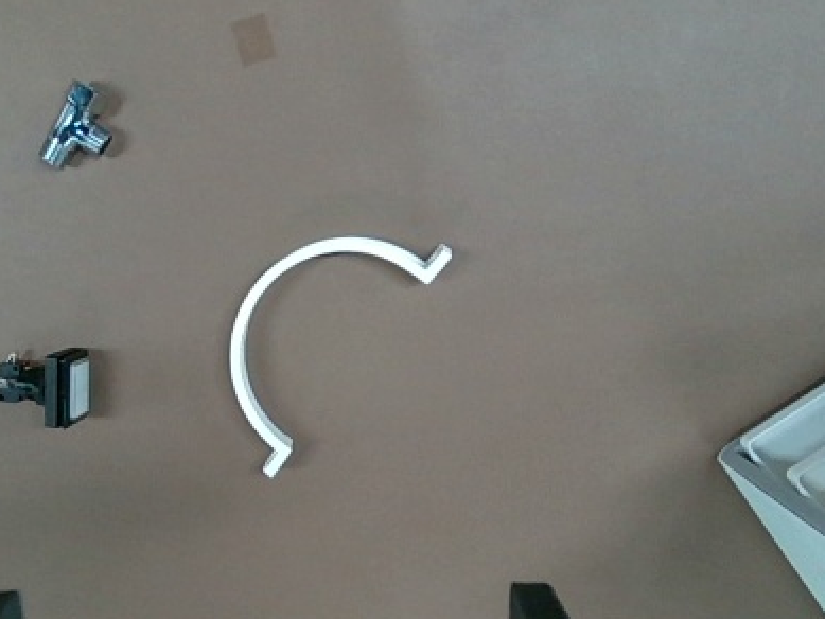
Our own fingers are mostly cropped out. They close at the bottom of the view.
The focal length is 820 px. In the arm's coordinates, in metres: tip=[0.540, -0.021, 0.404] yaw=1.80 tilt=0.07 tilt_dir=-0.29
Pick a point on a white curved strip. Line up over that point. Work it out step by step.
White curved strip: at (338, 246)
Spot straight below the gripper: (328, 295)
Gap right in the image ≈ 0.008 m
Gap up in the image ≈ 0.034 m
Image right, in the arm's axes = (cos(yaw), sin(yaw)) = (cos(1.80), sin(1.80)) = (-0.227, 0.974)
Image up, in the arm's axes = (-sin(yaw), cos(yaw)) = (-0.974, -0.227)
Move = gap right · image right + gap up · image up = 0.008 · (-0.227, 0.974) + 0.034 · (-0.974, -0.227) = (-0.035, 0.000) m
Target = tip + move = (0.540, -0.021) + (-0.035, 0.000) = (0.505, -0.021) m
Length of the move = √((-0.035)² + 0.000²) = 0.035 m
Lined up to begin with (within 0.02 m)? 0.035 ≥ 0.02, so no
